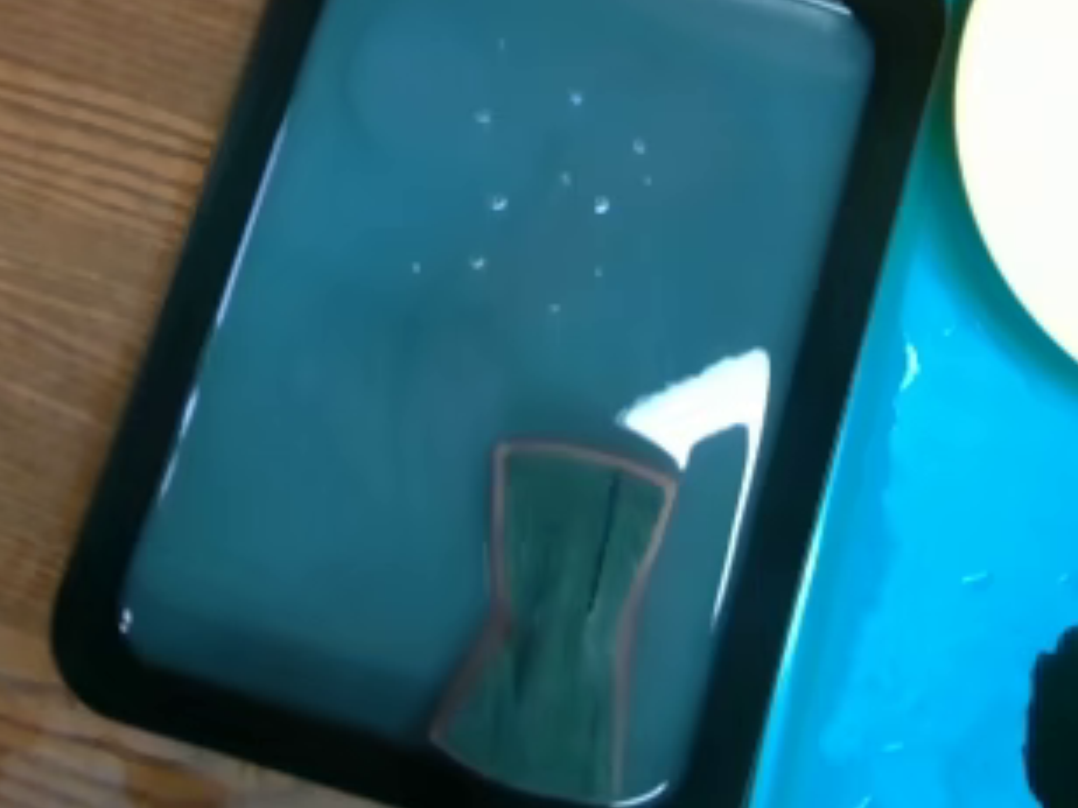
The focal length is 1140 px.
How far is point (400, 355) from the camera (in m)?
0.341
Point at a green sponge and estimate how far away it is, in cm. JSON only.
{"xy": [572, 610], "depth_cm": 33.1}
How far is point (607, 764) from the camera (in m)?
0.325
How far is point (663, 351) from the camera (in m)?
0.343
